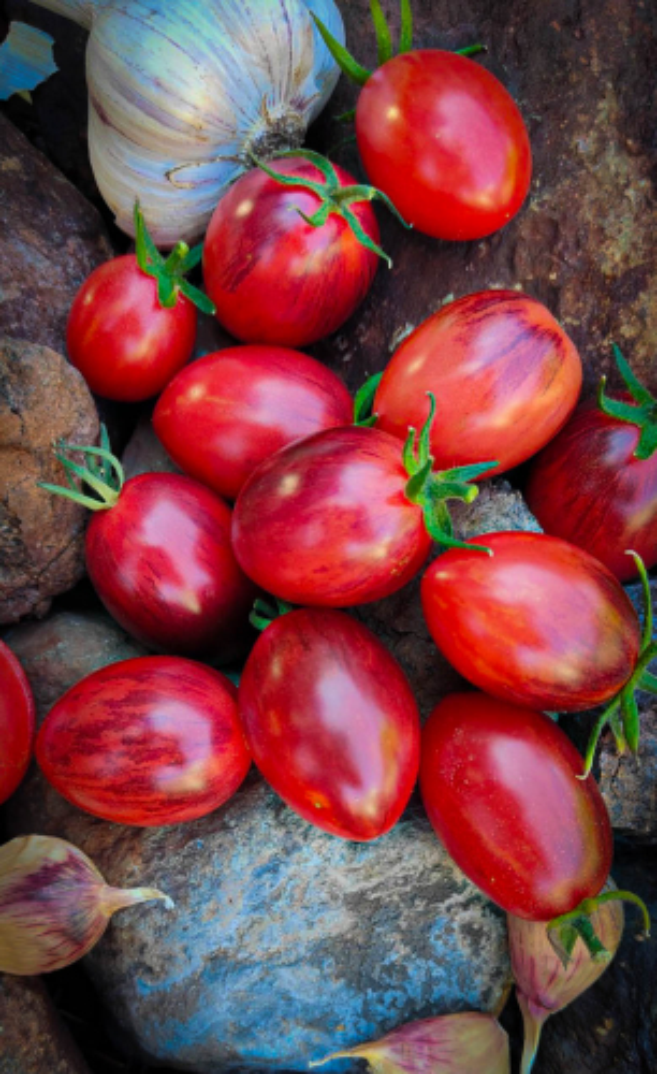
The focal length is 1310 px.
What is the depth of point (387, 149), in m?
0.27
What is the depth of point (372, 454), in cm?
22.4
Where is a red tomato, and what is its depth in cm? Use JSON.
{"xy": [331, 722], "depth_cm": 22.3}
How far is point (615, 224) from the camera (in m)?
0.27
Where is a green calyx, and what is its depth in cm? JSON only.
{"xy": [439, 484], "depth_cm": 22.0}
